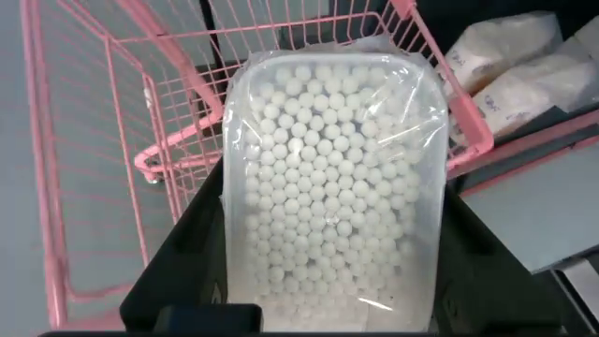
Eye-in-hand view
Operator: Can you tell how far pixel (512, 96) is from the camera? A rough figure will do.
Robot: ~449 mm
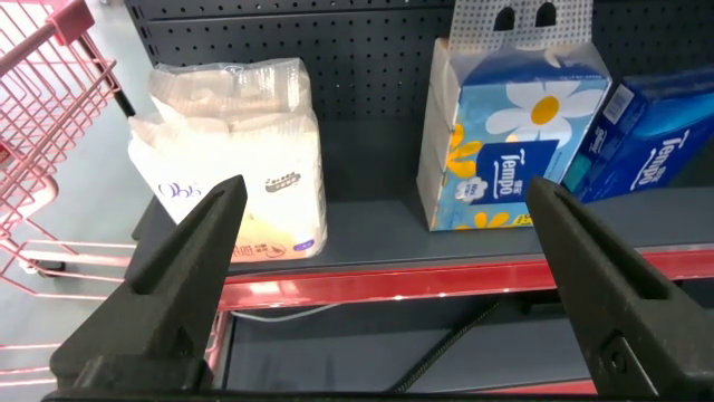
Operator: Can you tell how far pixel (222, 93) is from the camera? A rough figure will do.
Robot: ~363 mm
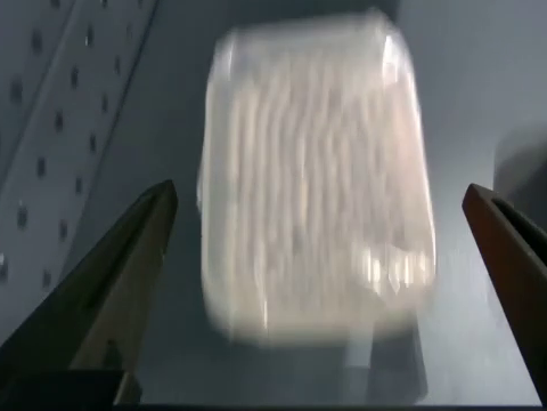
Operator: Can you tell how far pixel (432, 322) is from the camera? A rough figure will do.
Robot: ~163 mm
